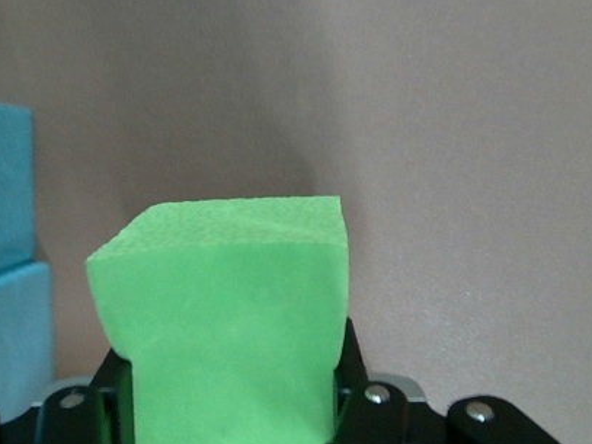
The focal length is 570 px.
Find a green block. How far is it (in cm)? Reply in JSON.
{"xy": [220, 296], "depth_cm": 12.8}
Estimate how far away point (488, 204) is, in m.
0.212
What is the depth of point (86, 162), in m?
0.222
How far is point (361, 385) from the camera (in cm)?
11.8
